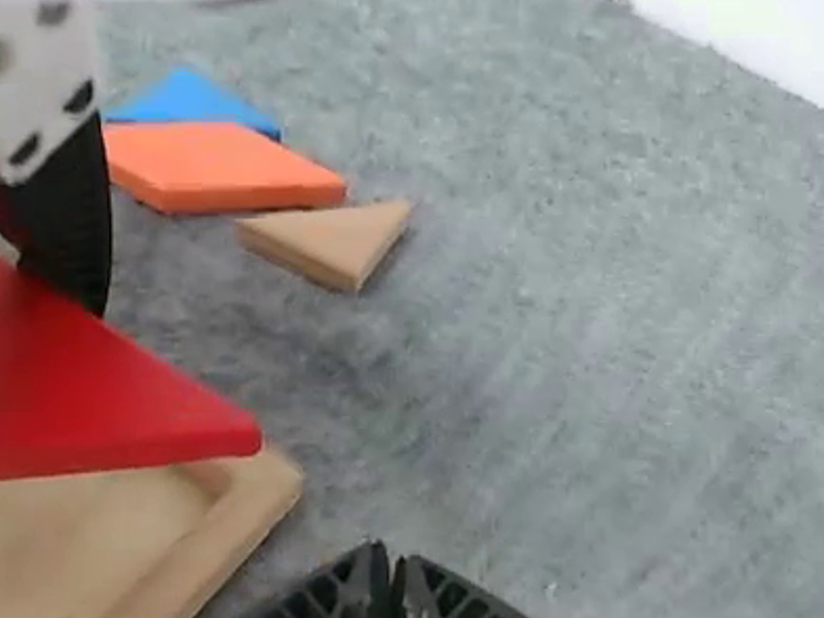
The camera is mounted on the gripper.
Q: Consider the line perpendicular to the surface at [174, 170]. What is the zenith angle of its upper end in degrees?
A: 3
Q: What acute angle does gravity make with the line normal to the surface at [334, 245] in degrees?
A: 3
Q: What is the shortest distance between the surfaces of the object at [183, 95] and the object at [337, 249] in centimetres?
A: 3
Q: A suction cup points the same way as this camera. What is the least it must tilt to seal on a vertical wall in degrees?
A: 46
